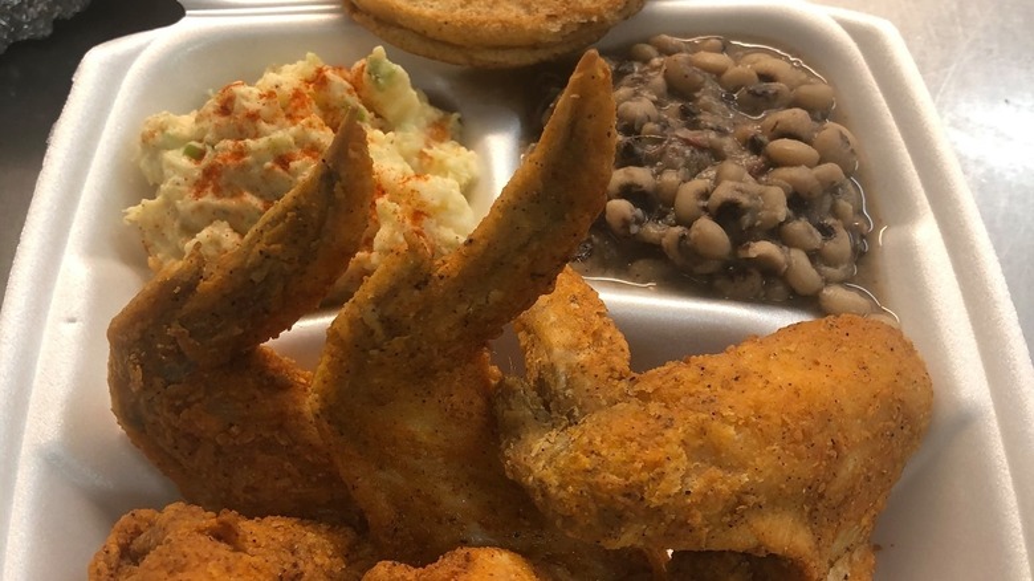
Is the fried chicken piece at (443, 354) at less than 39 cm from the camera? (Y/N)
Y
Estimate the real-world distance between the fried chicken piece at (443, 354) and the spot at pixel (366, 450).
roughly 2.8 cm
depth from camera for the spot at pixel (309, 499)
roughly 30.1 cm
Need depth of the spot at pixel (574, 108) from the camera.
roughly 23.9 cm
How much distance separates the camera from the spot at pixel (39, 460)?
roughly 31.2 cm
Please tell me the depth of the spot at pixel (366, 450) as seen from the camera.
roughly 27.4 cm
